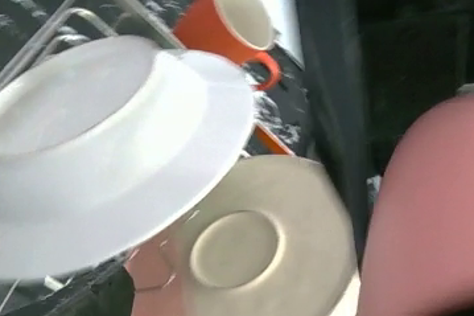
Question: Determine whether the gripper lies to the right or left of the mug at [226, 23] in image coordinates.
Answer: right

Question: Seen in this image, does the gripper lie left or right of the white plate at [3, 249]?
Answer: right

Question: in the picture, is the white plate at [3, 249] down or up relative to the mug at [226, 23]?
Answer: down

